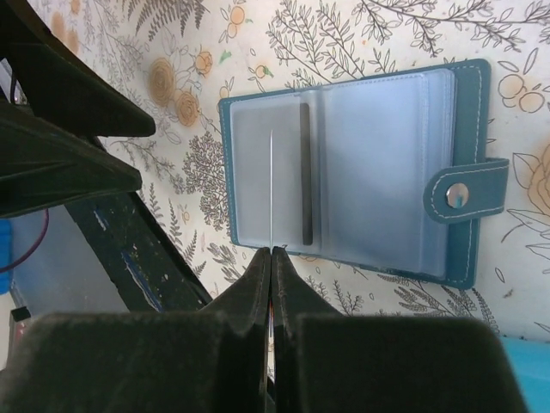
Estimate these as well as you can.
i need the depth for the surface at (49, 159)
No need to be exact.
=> That's 0.17 m.
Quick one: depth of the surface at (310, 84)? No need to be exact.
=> Looks like 0.20 m.
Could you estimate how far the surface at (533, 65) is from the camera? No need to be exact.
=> It's about 0.14 m away.
